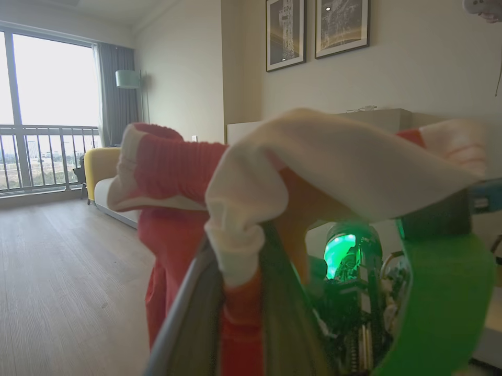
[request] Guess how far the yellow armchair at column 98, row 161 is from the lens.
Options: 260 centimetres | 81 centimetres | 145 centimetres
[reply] 260 centimetres
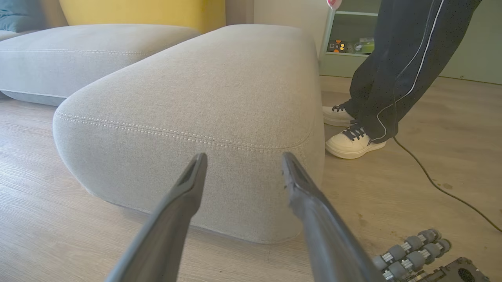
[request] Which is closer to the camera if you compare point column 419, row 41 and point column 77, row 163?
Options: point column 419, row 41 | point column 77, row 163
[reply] point column 77, row 163
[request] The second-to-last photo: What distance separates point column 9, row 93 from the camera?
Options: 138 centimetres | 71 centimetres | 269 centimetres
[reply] 269 centimetres
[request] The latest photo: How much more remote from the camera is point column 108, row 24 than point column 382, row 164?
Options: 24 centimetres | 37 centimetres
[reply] 37 centimetres
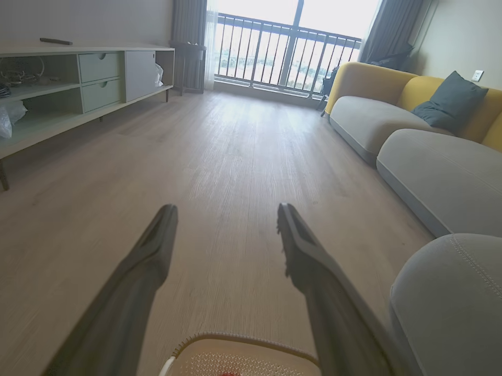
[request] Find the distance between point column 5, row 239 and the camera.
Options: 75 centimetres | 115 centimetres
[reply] 75 centimetres
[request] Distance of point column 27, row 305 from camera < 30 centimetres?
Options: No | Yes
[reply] No
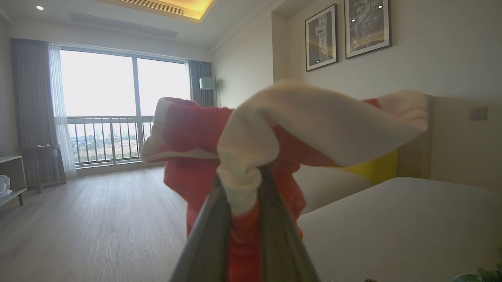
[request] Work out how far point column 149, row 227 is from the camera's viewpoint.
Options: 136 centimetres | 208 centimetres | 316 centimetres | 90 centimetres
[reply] 136 centimetres
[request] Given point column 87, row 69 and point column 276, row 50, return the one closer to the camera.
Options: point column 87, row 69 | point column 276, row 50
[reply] point column 276, row 50
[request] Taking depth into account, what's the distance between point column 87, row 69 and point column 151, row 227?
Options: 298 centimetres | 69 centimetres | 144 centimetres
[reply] 298 centimetres
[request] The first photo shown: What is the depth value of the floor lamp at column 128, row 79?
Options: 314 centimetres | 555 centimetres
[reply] 314 centimetres
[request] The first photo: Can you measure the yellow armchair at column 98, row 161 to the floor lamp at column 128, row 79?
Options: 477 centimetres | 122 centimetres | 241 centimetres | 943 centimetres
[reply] 122 centimetres
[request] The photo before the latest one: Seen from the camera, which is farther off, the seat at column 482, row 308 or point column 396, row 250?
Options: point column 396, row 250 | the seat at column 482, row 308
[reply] point column 396, row 250
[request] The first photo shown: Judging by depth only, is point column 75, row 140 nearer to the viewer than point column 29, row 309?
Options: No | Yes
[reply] No
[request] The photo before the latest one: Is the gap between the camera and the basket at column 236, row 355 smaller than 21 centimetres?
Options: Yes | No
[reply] No
